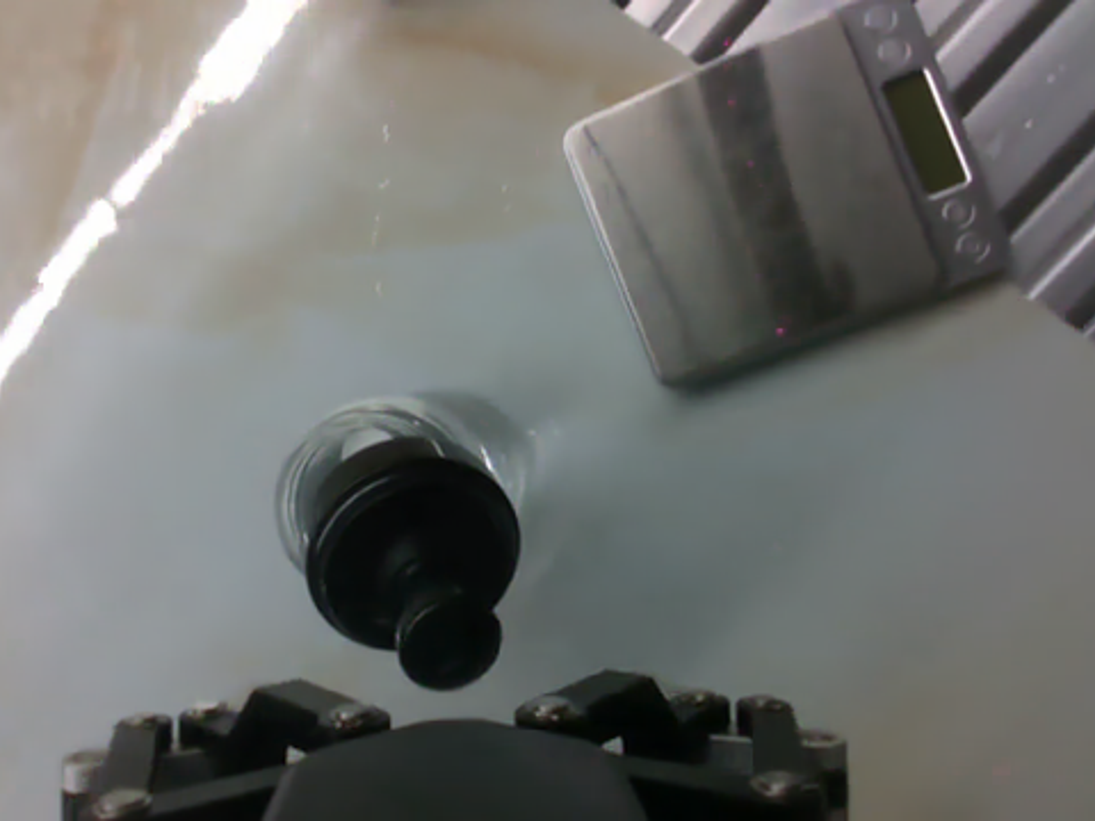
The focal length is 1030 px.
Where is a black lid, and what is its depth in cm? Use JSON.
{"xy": [414, 548], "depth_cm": 29.0}
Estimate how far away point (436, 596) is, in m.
0.265
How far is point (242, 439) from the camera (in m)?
0.434
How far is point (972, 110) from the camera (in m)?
0.363
